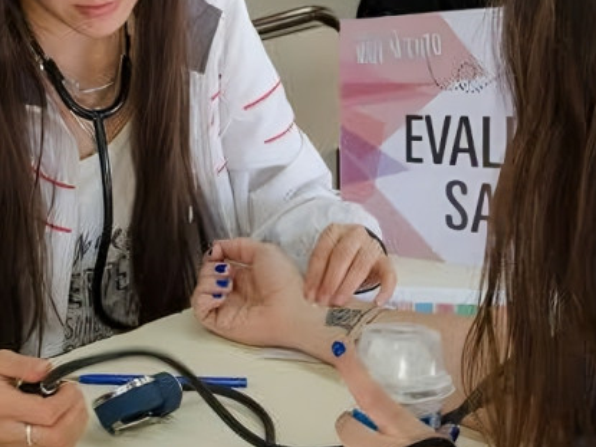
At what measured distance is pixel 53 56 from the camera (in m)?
1.94

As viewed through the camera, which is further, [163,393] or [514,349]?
[163,393]

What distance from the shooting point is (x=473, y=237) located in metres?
1.92

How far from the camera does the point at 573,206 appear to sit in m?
1.08

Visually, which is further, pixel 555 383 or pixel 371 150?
pixel 371 150

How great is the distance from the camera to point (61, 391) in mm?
1460

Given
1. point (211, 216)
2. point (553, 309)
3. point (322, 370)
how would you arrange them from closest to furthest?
point (553, 309) → point (322, 370) → point (211, 216)

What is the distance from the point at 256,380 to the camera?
1668mm

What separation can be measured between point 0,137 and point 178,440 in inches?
17.3

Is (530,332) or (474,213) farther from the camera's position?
(474,213)

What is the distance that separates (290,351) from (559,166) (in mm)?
704

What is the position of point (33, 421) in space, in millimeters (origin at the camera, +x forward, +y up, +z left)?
(1442, -158, 210)

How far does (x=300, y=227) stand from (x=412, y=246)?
0.45ft

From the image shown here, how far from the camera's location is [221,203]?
210cm

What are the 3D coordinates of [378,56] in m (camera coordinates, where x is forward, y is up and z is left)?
(1.87, 0.17, -0.08)

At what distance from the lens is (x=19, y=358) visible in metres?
1.50

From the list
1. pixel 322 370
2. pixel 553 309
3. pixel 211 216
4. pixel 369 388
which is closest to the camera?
pixel 553 309

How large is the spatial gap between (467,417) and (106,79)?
0.64 meters

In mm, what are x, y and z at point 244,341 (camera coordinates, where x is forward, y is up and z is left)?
(1748, -114, 51)

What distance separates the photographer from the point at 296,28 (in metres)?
3.05

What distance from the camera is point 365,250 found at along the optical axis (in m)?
1.83

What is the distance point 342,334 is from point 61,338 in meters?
0.37

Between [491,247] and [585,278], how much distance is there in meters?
0.09
